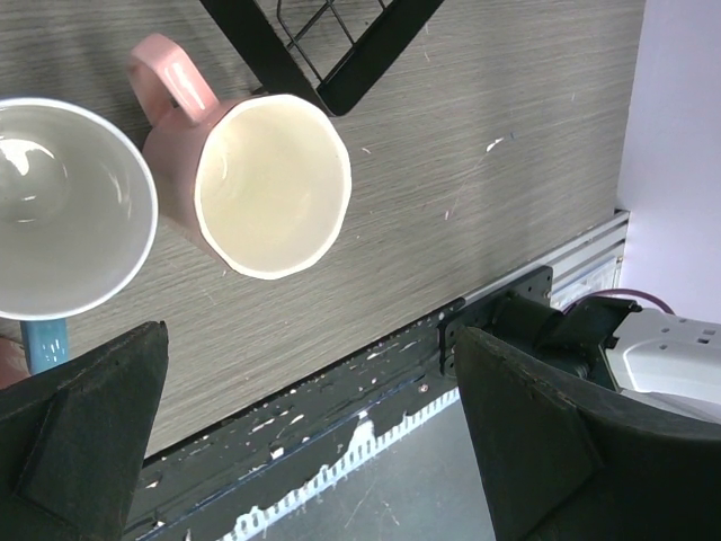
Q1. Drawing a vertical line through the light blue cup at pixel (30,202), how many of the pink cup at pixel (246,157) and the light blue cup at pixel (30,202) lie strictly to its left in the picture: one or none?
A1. None

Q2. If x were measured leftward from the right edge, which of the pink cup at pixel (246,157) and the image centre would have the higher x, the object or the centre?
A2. The object

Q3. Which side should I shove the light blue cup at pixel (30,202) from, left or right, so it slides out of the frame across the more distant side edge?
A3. Left

